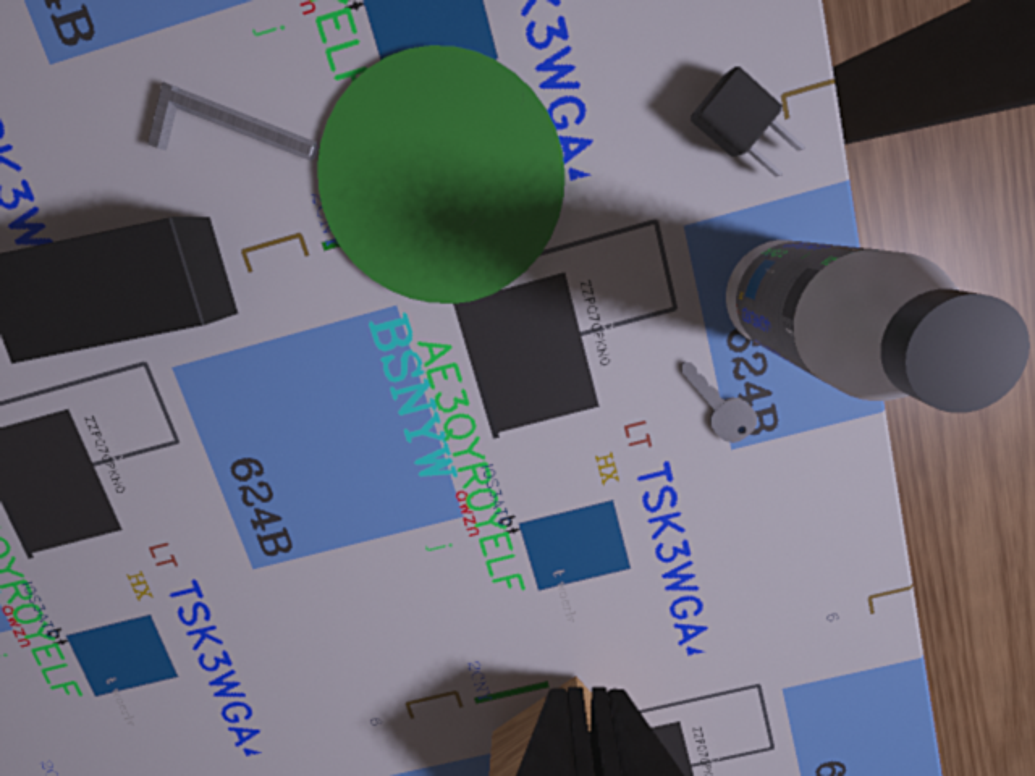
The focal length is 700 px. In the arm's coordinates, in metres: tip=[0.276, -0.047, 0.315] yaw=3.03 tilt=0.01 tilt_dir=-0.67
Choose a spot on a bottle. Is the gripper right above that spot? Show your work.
Bottle: at (878, 324)
Going straight down, the gripper lands at: (547, 384)
Error right in the picture: about 0.085 m
Error up in the picture: about 0.046 m
Picture right, in the arm's axes = (cos(yaw), sin(yaw)) = (cos(3.03), sin(3.03)) = (-0.994, 0.111)
Picture up, in the arm's axes = (-sin(yaw), cos(yaw)) = (-0.111, -0.994)
Move = error right * picture right + error up * picture up = 0.085 * (-0.994, 0.111) + 0.046 * (-0.111, -0.994) = (-0.090, -0.036) m
Goal = tip + move = (0.276, -0.047) + (-0.090, -0.036) = (0.186, -0.083) m
Distance to move = sqrt((-0.090)^2 + (-0.036)^2) = 0.097 m
Lined up (within 0.02 m)? 0.097 >= 0.02, so no
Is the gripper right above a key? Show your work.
Key: at (723, 409)
Going straight down, the gripper lands at: (547, 384)
Error right in the picture: about 0.079 m
Error up in the picture: about -0.010 m
Picture right, in the arm's axes = (cos(yaw), sin(yaw)) = (cos(3.03), sin(3.03)) = (-0.994, 0.111)
Picture up, in the arm's axes = (-sin(yaw), cos(yaw)) = (-0.111, -0.994)
Move = error right * picture right + error up * picture up = 0.079 * (-0.994, 0.111) + (-0.010) * (-0.111, -0.994) = (-0.077, 0.019) m
Goal = tip + move = (0.276, -0.047) + (-0.077, 0.019) = (0.199, -0.028) m
Distance to move = sqrt((-0.077)^2 + 0.019^2) = 0.079 m
Lined up (within 0.02 m)? 0.079 >= 0.02, so no
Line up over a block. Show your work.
Block: at (112, 288)
Going straight down, the gripper lands at: (547, 384)
Error right in the picture: about -0.170 m
Error up in the picture: about 0.045 m
Picture right, in the arm's axes = (cos(yaw), sin(yaw)) = (cos(3.03), sin(3.03)) = (-0.994, 0.111)
Picture up, in the arm's axes = (-sin(yaw), cos(yaw)) = (-0.111, -0.994)
Move = error right * picture right + error up * picture up = -0.170 * (-0.994, 0.111) + 0.045 * (-0.111, -0.994) = (0.164, -0.064) m
Goal = tip + move = (0.276, -0.047) + (0.164, -0.064) = (0.440, -0.111) m
Distance to move = sqrt(0.164^2 + (-0.064)^2) = 0.176 m
Lined up before moving (within 0.02 m)? 0.176 >= 0.02, so no
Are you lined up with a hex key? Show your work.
Hex key: at (222, 118)
Going straight down, the gripper lands at: (547, 384)
Error right in the picture: about -0.133 m
Error up in the picture: about 0.111 m
Picture right, in the arm's axes = (cos(yaw), sin(yaw)) = (cos(3.03), sin(3.03)) = (-0.994, 0.111)
Picture up, in the arm's axes = (-sin(yaw), cos(yaw)) = (-0.111, -0.994)
Move = error right * picture right + error up * picture up = -0.133 * (-0.994, 0.111) + 0.111 * (-0.111, -0.994) = (0.120, -0.125) m
Goal = tip + move = (0.276, -0.047) + (0.120, -0.125) = (0.396, -0.172) m
Distance to move = sqrt(0.120^2 + (-0.125)^2) = 0.173 m
Lined up (within 0.02 m)? 0.173 >= 0.02, so no
